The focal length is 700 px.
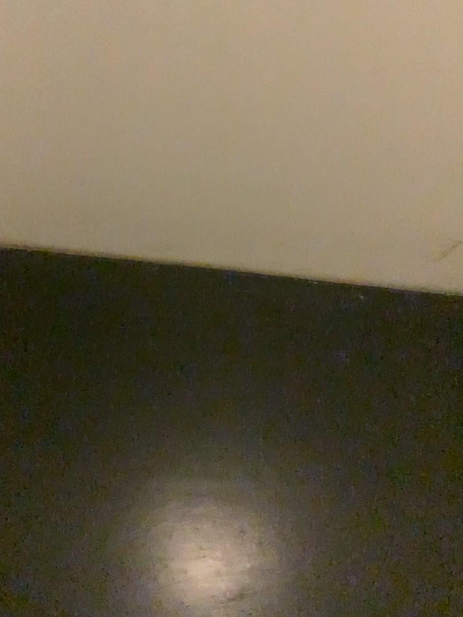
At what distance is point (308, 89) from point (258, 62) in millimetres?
88

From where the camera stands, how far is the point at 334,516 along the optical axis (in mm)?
1216

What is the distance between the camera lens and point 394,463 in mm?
1294

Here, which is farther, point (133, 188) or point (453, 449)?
point (453, 449)

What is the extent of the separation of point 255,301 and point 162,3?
2.20ft

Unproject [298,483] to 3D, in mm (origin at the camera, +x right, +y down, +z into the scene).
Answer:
(114, 298, 1225)

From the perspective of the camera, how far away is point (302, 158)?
109cm

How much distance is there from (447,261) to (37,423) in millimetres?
832

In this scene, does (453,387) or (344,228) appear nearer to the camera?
(344,228)

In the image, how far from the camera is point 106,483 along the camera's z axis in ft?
3.71

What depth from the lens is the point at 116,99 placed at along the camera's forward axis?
3.12ft

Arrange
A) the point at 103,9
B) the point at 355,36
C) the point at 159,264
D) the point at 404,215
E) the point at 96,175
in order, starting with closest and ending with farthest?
the point at 103,9
the point at 355,36
the point at 96,175
the point at 404,215
the point at 159,264

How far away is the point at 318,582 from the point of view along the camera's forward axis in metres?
1.16

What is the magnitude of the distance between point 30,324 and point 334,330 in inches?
23.0

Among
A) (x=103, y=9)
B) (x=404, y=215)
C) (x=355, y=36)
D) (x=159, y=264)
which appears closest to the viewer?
(x=103, y=9)

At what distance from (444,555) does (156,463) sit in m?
0.52

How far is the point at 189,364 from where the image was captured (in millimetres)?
1272

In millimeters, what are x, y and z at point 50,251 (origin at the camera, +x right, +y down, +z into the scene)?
(-338, -106, 1287)

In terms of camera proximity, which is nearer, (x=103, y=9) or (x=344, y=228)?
(x=103, y=9)

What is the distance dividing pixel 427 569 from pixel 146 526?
0.48 metres

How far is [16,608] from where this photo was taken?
1.02 metres

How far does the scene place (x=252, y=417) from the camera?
4.13ft

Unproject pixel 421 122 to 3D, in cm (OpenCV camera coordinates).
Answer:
(28, -28, 103)
